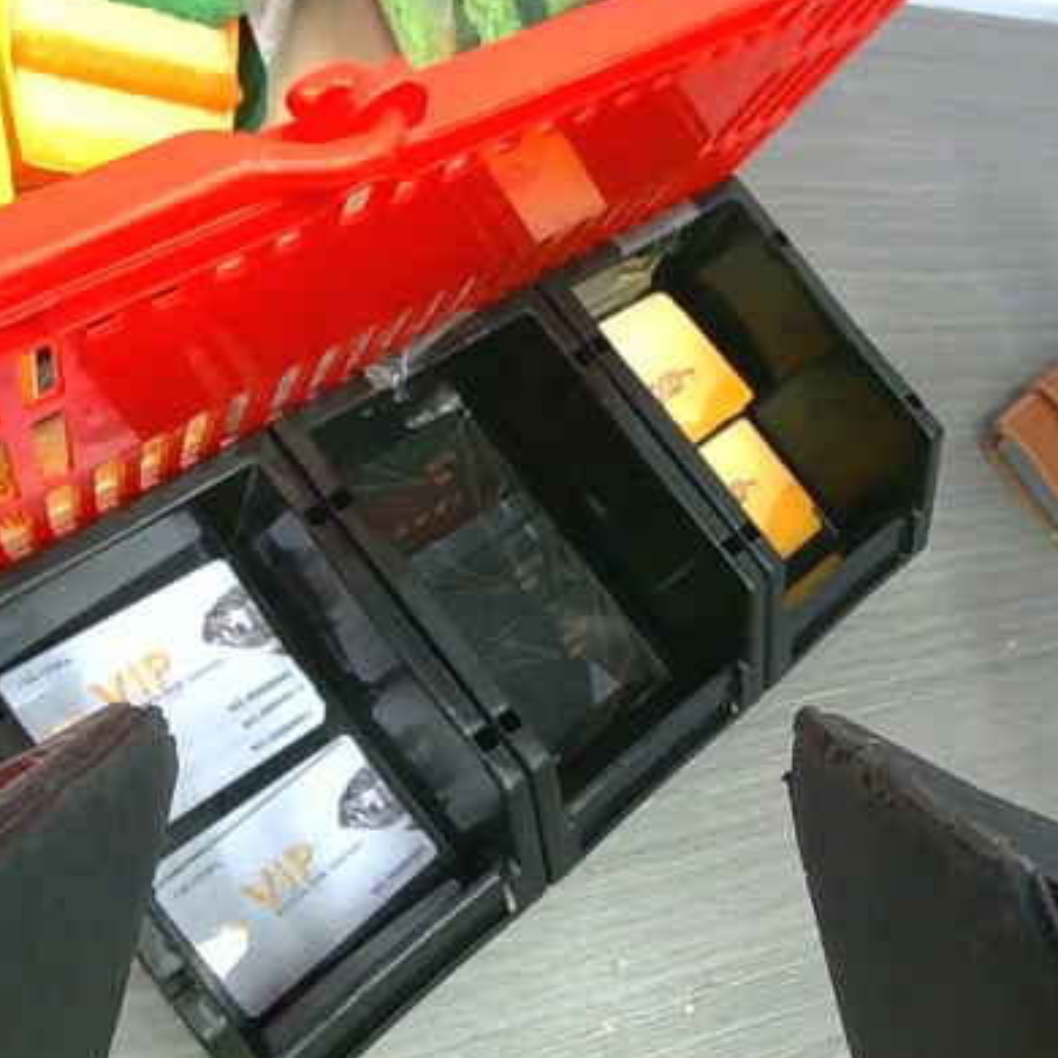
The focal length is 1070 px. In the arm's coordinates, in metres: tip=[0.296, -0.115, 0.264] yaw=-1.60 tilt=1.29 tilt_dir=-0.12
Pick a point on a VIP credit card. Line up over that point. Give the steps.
VIP credit card: at (302, 864)
Where the gripper would land: (268, 915)
Offset right in the picture ≈ 0.010 m
Offset up in the picture ≈ 0.017 m
Picture right, in the arm's axes = (cos(yaw), sin(yaw)) = (cos(-1.60), sin(-1.60)) = (-0.029, -1.000)
Picture up, in the arm's axes = (-sin(yaw), cos(yaw)) = (1.000, -0.029)
Move = offset right · picture right + offset up · picture up = 0.010 · (-0.029, -1.000) + 0.017 · (1.000, -0.029) = (0.017, -0.010) m
Target = tip + move = (0.296, -0.115) + (0.017, -0.010) = (0.313, -0.125) m
Distance to move = √(0.017² + (-0.010)²) = 0.01972 m
Lined up to begin with (within 0.02 m)? 0.01972 < 0.02, so yes
